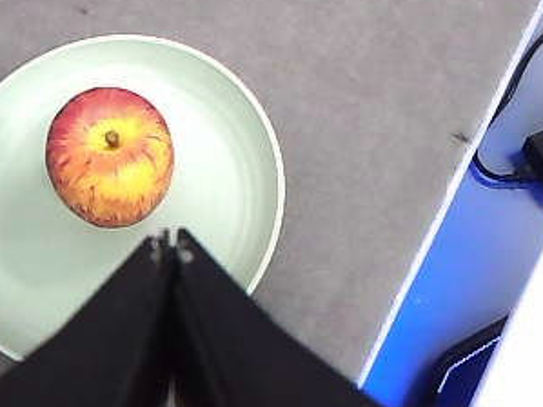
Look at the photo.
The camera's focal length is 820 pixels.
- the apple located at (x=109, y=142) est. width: 0.065 m
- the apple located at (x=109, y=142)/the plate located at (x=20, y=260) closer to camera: the apple
